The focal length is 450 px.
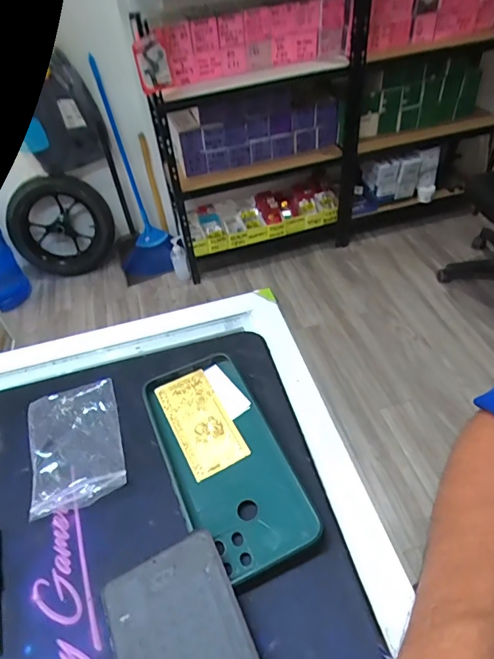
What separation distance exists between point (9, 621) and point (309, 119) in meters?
1.684

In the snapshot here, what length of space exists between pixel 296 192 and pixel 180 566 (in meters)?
1.749

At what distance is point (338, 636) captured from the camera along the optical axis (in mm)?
254

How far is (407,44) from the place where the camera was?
1396 millimetres

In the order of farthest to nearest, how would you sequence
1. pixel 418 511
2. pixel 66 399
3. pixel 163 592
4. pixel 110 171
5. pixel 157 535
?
pixel 110 171 > pixel 418 511 > pixel 66 399 > pixel 157 535 > pixel 163 592

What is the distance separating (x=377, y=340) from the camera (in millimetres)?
1710

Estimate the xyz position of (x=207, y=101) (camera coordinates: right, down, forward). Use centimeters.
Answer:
(-13.0, -74.2, 146.5)

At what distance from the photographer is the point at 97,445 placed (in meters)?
0.345

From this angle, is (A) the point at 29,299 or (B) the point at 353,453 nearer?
(B) the point at 353,453

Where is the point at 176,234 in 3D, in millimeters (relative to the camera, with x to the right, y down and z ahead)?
(-313, -421, 1987)

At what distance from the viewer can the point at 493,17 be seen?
138.1 centimetres

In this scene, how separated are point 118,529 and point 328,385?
4.161 ft

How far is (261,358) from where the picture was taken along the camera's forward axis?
1.294 ft

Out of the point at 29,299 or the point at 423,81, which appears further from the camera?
the point at 29,299

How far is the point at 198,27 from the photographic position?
1296 mm

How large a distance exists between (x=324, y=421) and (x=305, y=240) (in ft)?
3.171

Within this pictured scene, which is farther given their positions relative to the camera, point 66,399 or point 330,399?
point 330,399

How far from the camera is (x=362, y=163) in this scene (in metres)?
1.801

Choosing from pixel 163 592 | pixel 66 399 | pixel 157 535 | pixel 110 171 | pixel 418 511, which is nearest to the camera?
pixel 163 592

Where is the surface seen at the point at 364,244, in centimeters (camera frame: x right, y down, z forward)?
(54.3, -39.1, 207.5)

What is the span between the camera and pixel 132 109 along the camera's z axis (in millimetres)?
1632

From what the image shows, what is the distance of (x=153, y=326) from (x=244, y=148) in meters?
1.384

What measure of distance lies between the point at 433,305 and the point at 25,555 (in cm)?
175.3
